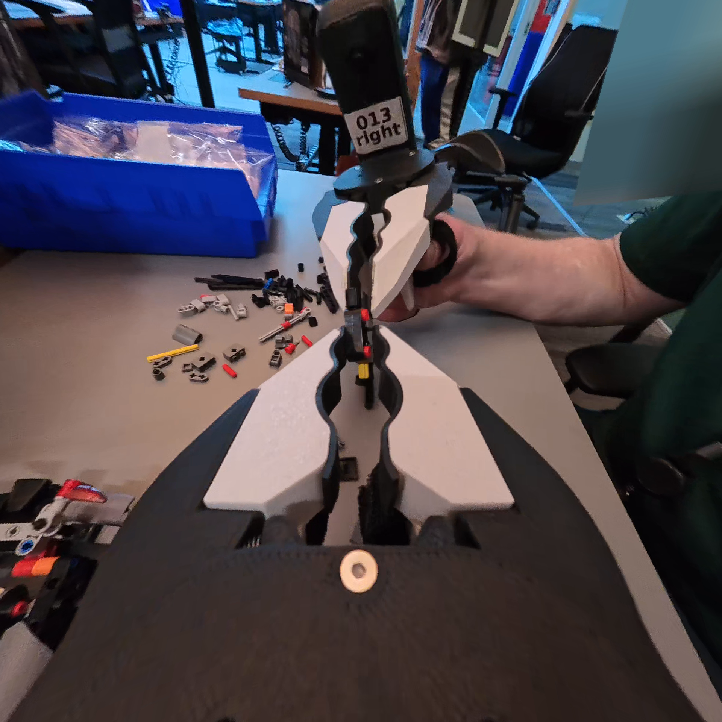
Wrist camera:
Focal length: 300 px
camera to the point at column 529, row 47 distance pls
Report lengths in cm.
361.9 cm.
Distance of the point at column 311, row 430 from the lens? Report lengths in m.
0.080 m.
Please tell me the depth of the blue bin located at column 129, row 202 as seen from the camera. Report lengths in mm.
304 mm.
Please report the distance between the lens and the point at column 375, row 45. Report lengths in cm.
17.0 cm.
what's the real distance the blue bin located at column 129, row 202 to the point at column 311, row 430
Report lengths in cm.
36.0 cm.
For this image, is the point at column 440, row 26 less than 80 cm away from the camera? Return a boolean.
False
